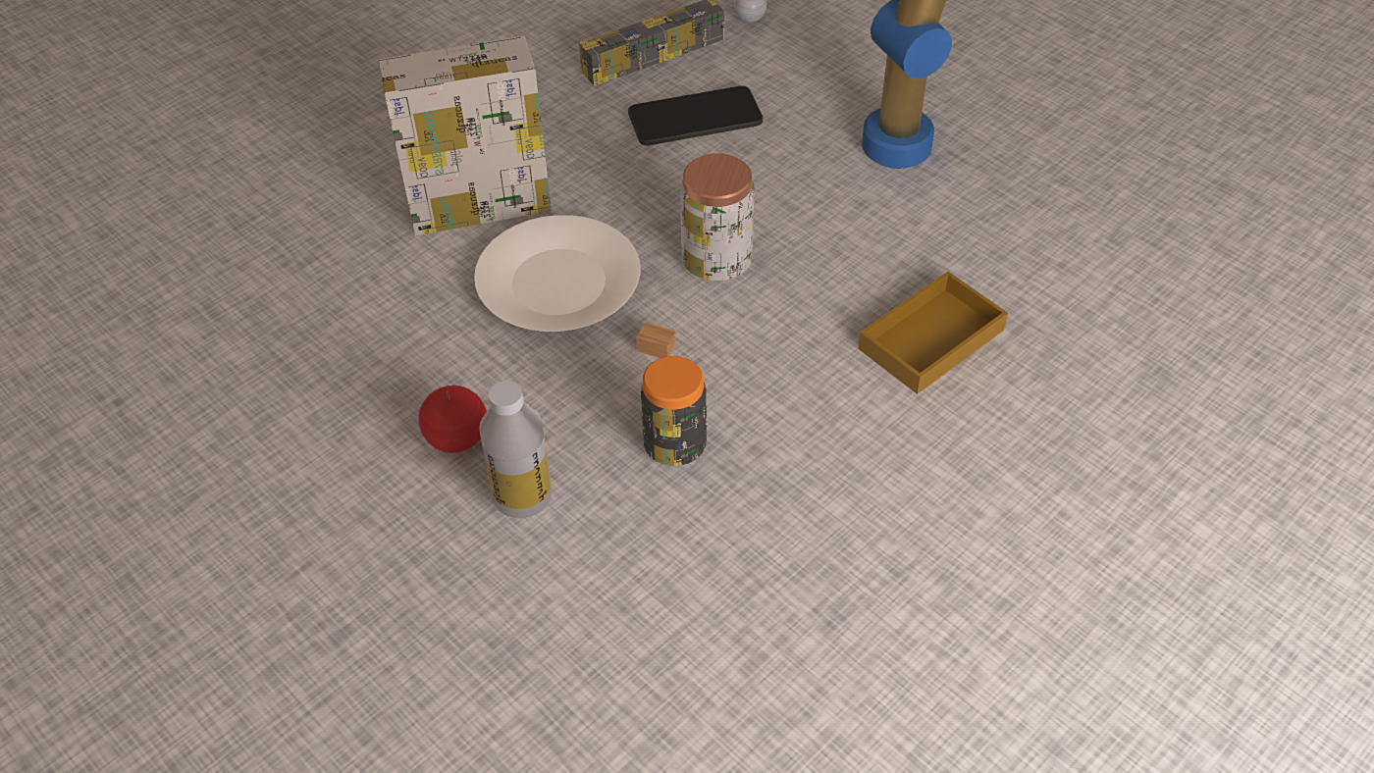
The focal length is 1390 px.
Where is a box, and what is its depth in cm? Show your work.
Position in the image: (652, 41)
Opposite edges: (581, 66), (724, 15)
Span in pixels = √((724 - 581)² + (66 - 15)²) = 152 px
True span ≈ 20.4 cm
Depth = focal length · true span / span in pixels = 1390 · 20.4 / 152 = 186.6 cm
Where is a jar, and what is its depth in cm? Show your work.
Position in the image: (716, 217)
Opposite edges: (717, 153), (717, 280)
Span in pixels = 280 - 153 = 127 px
True span ≈ 13.8 cm
Depth = focal length · true span / span in pixels = 1390 · 13.8 / 127 = 151.0 cm
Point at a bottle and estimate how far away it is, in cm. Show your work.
Position in the image: (515, 452)
Opposite edges: (484, 454), (545, 444)
Span in pixels = √((545 - 484)² + (454 - 444)²) = 62 px
True span ≈ 5.6 cm
Depth = focal length · true span / span in pixels = 1390 · 5.6 / 62 = 125.5 cm
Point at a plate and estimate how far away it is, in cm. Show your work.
Position in the image: (556, 273)
Opposite edges: (475, 273), (639, 273)
Span in pixels = 639 - 475 = 164 px
True span ≈ 18.1 cm
Depth = focal length · true span / span in pixels = 1390 · 18.1 / 164 = 153.4 cm
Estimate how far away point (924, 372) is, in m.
1.42
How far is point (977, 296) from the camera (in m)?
1.49
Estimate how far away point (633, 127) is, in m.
1.72
